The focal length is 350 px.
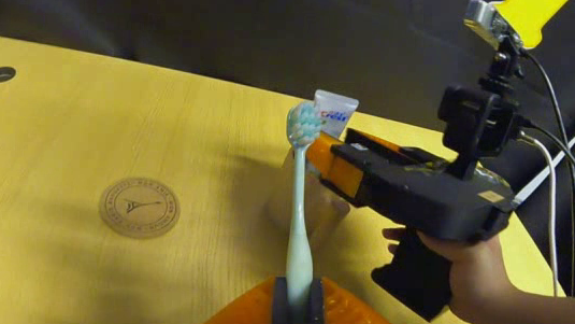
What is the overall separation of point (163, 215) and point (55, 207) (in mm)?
125

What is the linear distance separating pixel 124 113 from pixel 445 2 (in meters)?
0.561

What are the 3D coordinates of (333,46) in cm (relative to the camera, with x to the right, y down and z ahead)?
(7.9, -22.5, 56.0)

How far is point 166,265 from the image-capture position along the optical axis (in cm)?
31.3

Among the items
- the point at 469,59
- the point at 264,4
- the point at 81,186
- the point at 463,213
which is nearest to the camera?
the point at 463,213

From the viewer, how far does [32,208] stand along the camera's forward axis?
29.5cm

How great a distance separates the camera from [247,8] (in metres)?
0.492

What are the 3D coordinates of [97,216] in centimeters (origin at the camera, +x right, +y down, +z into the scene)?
(-20.3, 7.0, 32.5)

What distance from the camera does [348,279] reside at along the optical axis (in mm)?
360

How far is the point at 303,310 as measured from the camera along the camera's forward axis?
0.408 ft

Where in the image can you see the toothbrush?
(301, 210)

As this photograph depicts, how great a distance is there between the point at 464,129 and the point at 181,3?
0.472m

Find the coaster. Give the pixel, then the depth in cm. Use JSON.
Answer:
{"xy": [140, 207], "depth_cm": 35.8}

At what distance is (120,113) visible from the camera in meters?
0.470

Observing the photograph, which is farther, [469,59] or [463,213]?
[469,59]

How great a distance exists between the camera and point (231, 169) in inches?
18.06

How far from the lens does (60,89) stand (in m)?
0.458

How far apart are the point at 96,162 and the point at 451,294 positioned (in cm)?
40.7

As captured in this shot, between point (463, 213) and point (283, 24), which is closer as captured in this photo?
point (463, 213)
